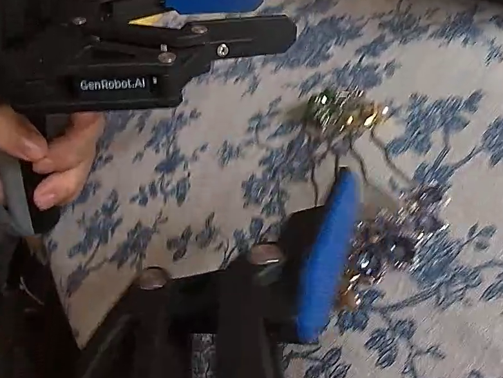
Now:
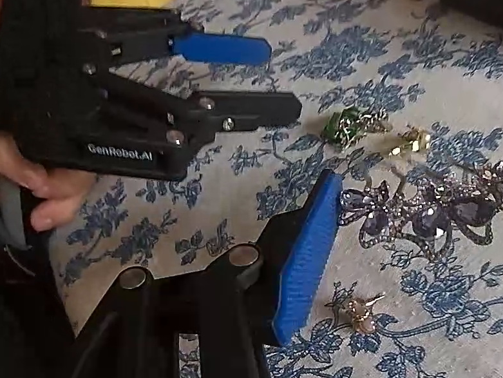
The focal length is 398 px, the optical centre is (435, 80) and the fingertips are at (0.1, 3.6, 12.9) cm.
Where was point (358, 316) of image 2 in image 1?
[342, 291]
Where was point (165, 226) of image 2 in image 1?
[157, 225]
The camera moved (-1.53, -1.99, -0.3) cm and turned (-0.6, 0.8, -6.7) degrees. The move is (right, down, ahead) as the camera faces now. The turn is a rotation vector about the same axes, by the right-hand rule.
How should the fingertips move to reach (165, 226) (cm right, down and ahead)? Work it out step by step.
In image 1: (157, 225)
Lens distortion: too large to triangulate
Estimated depth ≈ 16.9 cm
Right of the camera ≈ -14.7 cm
Down from the camera ≈ 7.9 cm
Offset = (right, down, depth) − fingertips = (-14.7, 7.9, 16.9) − (0.1, 3.6, 12.9) = (-14.8, 4.3, 4.0) cm
Would closing now pinch that exact spot? no
